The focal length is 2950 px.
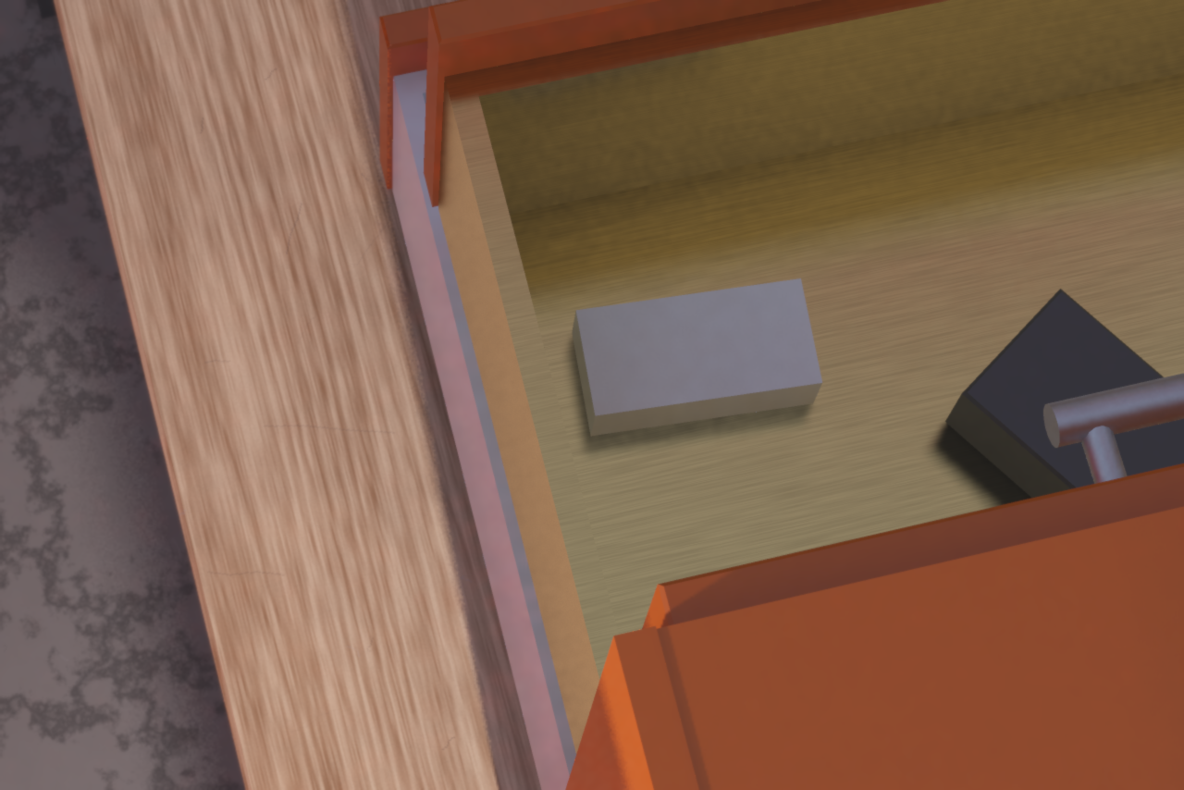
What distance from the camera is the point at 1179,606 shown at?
2.046ft

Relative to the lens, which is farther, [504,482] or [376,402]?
[376,402]

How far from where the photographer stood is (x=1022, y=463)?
892 mm

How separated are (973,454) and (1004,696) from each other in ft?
0.99

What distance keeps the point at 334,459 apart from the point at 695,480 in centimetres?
19.1

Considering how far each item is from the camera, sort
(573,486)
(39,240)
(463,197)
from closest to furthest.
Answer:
1. (573,486)
2. (463,197)
3. (39,240)

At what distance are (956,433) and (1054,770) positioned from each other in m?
0.31

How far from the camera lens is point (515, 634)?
0.98 meters

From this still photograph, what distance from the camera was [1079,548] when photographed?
62.6 cm

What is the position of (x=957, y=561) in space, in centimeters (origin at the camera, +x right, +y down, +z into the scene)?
(7.7, 3.5, 62.3)

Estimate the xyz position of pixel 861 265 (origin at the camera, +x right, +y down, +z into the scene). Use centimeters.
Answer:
(8.5, -4.1, 92.8)

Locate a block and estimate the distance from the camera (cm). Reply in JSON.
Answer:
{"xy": [696, 356], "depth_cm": 89.3}

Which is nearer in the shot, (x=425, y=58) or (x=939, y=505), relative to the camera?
(x=939, y=505)

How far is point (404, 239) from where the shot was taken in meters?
1.07

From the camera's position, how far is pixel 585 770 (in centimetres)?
71.8

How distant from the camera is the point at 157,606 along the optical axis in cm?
193.5

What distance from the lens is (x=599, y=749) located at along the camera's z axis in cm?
68.0

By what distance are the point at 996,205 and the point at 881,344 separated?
6.1 cm
